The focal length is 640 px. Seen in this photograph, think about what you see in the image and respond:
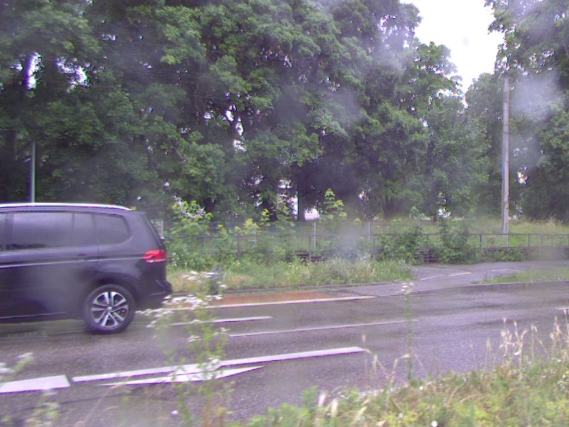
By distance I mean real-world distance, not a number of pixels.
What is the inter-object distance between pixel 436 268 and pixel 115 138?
14.8 metres

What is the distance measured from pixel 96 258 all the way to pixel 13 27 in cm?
1762

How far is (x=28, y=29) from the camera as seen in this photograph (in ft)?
74.2

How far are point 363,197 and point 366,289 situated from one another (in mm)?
22847

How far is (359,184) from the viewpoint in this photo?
34196 millimetres

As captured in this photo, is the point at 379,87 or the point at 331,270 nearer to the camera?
the point at 331,270

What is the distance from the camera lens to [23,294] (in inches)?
328

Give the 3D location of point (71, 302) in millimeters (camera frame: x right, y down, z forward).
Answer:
(-2644, 1070, 8570)

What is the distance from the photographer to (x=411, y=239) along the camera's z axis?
751 inches

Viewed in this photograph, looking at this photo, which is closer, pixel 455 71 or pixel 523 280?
pixel 523 280

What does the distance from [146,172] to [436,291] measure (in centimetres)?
1601

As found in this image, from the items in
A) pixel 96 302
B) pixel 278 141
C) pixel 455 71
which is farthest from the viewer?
pixel 455 71

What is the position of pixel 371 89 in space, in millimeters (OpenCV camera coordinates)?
(5396, -7314, 38706)

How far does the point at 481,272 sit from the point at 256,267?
5.15m

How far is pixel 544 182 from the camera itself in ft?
142

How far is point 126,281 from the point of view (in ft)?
29.5

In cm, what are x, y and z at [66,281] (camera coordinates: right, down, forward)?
(-271, 83, 861)

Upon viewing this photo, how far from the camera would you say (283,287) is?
13688 mm

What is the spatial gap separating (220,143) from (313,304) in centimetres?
1791

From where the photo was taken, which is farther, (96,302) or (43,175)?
(43,175)

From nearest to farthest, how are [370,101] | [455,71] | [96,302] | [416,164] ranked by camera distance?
1. [96,302]
2. [416,164]
3. [370,101]
4. [455,71]

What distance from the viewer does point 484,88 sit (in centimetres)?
4366

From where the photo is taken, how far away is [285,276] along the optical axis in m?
14.1
